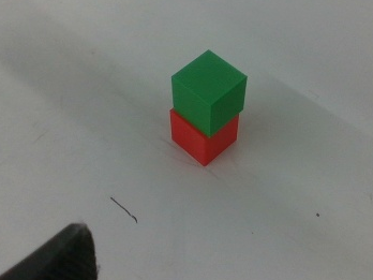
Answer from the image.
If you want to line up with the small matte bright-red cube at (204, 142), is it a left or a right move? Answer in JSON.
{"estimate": "left"}
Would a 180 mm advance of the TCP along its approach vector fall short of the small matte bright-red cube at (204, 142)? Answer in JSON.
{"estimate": true}
